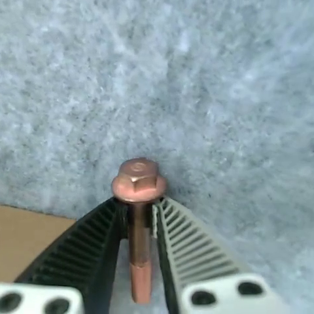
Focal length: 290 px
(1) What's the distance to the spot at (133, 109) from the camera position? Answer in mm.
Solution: It's roughly 108 millimetres from the lens.
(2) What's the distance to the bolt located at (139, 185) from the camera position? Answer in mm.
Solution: It's roughly 103 millimetres from the lens.
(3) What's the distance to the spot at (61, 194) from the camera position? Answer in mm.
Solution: It's roughly 123 millimetres from the lens.
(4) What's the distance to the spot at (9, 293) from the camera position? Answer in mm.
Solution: It's roughly 73 millimetres from the lens.
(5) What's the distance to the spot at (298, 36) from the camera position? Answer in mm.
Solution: It's roughly 98 millimetres from the lens.
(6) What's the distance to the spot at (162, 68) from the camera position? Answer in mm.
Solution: It's roughly 101 millimetres from the lens.
